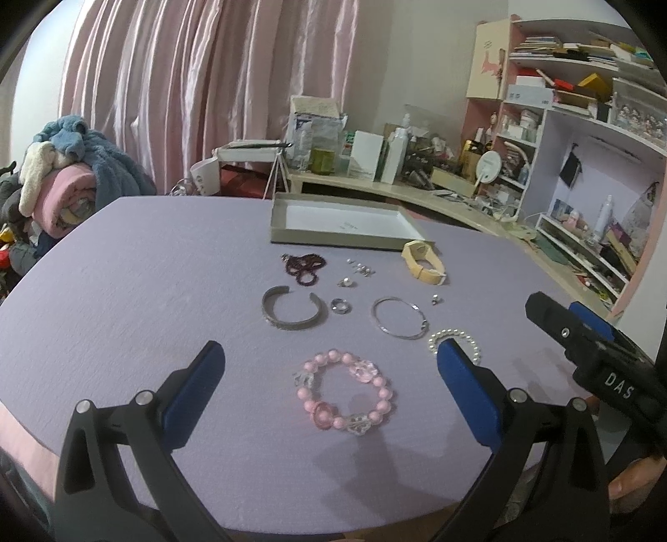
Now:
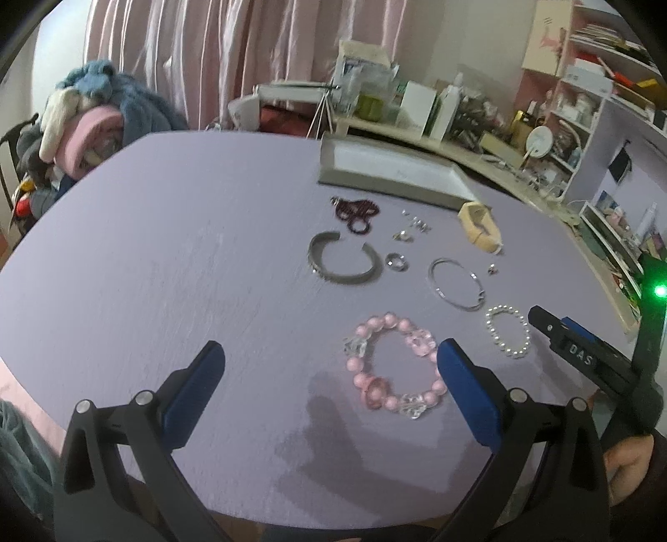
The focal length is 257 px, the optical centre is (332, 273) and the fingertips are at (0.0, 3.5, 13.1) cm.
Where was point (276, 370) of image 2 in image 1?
[235, 403]
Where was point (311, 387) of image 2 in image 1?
[265, 415]
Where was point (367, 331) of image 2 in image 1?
[313, 366]
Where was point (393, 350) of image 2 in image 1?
[338, 380]
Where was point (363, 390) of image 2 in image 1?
[311, 413]
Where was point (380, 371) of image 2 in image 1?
[327, 398]
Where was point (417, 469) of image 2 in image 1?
[370, 478]
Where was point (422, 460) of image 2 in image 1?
[373, 471]
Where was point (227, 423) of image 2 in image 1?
[196, 449]
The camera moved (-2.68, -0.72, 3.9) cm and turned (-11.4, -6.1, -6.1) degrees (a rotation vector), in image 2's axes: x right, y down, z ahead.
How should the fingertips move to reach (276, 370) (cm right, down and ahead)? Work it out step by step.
Same point in image 1: (235, 403)
Lens distortion: too large to triangulate
Depth by eye ≈ 16.4 cm
Right of the camera ≈ -3.8 cm
Down from the camera ≈ 6.7 cm
Offset = (right, down, depth) − fingertips = (-3.8, 6.7, 16.4) − (0.0, 3.5, 13.1) = (-3.8, 3.2, 3.3) cm
Between the fingers? no
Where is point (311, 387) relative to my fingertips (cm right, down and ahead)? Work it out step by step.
Same point in image 1: (265, 415)
Lens distortion: too large to triangulate
Depth by eye ≈ 16.0 cm
Right of the camera ≈ -1.4 cm
Down from the camera ≈ 7.7 cm
Offset = (right, down, depth) − fingertips = (-1.4, 7.7, 16.0) − (0.0, 3.5, 13.1) = (-1.4, 4.2, 2.9) cm
Between the fingers? no
